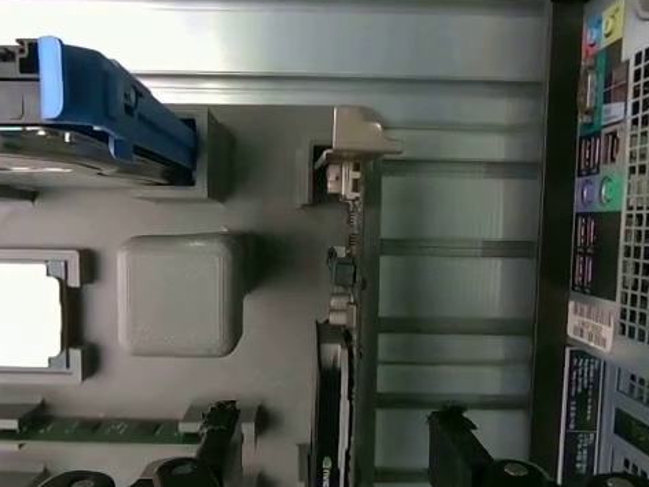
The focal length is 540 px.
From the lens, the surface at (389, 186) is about 27.3 cm away.
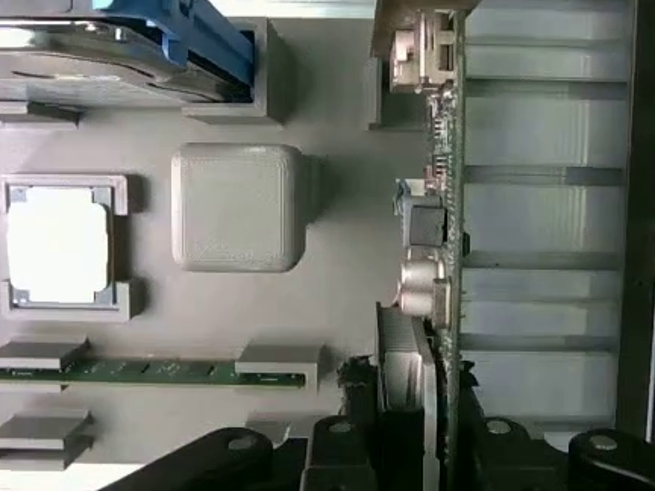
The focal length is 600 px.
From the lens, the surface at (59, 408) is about 29.4 cm away.
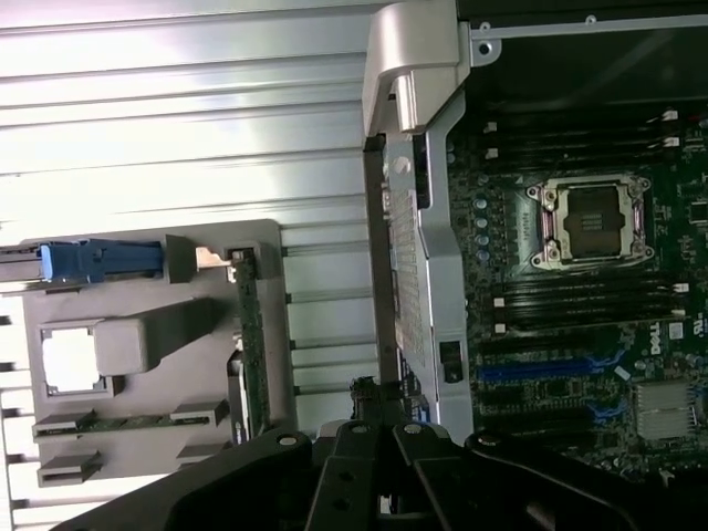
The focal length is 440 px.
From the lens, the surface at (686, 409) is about 35.5 cm away.
